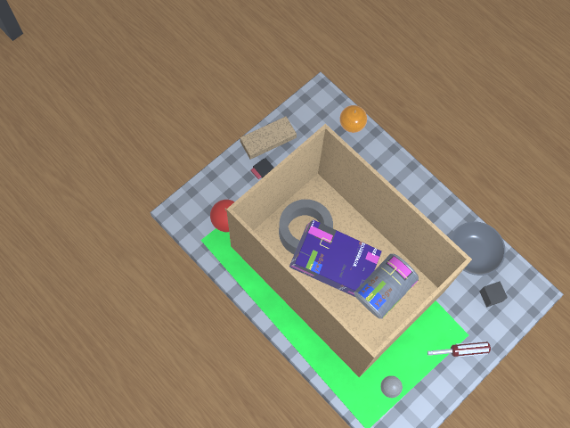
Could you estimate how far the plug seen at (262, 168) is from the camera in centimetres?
The plug seen at (262, 168) is at a depth of 169 cm.
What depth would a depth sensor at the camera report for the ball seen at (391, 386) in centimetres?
The picture puts the ball seen at (391, 386) at a depth of 149 cm.
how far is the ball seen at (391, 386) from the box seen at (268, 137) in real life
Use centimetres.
The estimated distance from the ball seen at (391, 386) to the box seen at (268, 137) is 60 cm.
